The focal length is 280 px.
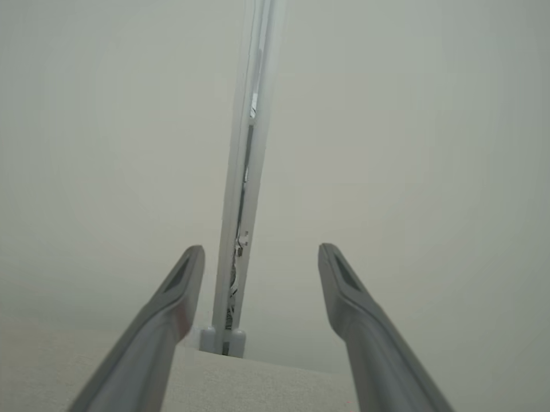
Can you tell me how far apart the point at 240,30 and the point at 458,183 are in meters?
0.558

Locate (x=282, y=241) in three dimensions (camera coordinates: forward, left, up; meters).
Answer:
(0.660, -0.016, -0.083)

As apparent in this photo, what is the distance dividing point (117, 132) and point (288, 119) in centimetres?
38.6

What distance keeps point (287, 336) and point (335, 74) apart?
0.609 meters

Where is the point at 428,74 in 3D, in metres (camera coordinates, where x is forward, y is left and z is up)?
(0.602, -0.306, 0.264)

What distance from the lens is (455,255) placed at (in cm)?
63.4

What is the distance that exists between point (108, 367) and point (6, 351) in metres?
0.475

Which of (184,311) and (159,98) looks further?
(159,98)

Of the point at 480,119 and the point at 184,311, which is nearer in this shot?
the point at 184,311

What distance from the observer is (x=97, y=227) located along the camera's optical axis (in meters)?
0.660

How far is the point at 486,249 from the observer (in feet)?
2.058

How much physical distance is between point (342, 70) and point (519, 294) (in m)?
0.623

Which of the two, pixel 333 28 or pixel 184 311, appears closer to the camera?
pixel 184 311

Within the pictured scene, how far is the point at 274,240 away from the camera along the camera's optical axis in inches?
26.04

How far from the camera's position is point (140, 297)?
26.47 inches

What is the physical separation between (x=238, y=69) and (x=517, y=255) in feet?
2.368

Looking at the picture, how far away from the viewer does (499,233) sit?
2.042 feet

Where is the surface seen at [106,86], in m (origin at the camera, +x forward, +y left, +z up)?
(0.627, 0.375, 0.266)

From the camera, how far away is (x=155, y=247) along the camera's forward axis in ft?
2.170

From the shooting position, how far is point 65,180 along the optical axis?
2.133 ft

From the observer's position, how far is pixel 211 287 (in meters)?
0.674
